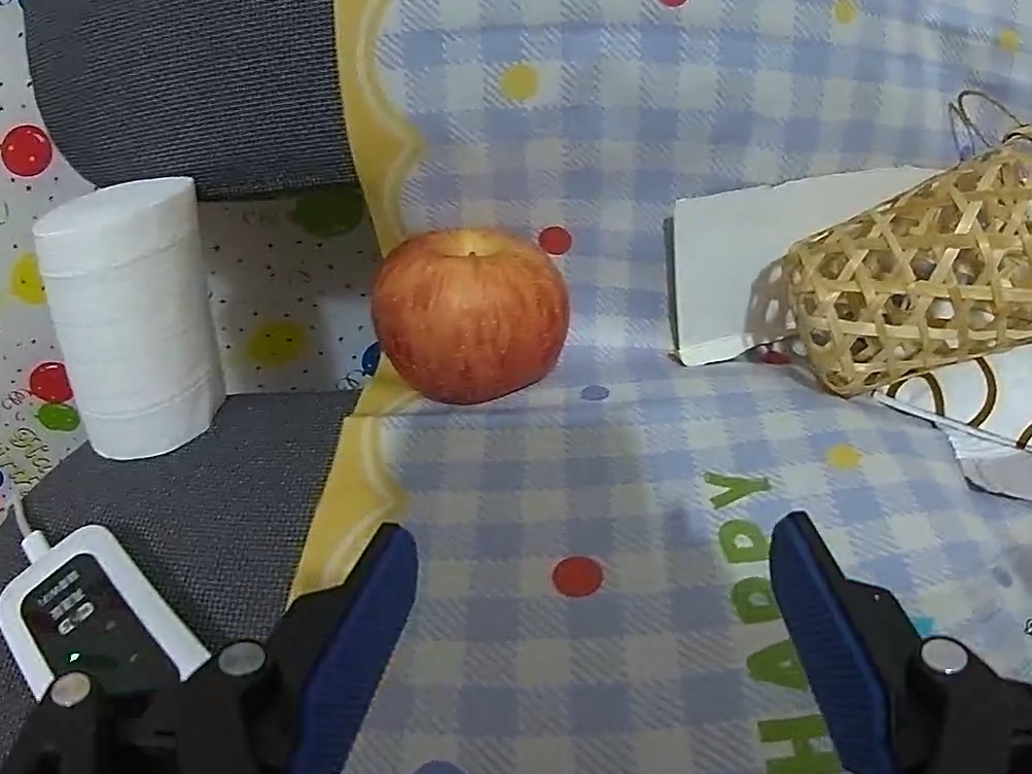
Before I do anything, I need to know how wide the apple is. Use mm. around 80 mm
Compare the depth of the white remote and the white card. Which is farther? the white card
How far does the apple at pixel (470, 315) sit from the paper roll at pixel (126, 315)? Use mm. around 137 mm
Find the distance between the paper roll and the camera. Use mm. around 193 mm
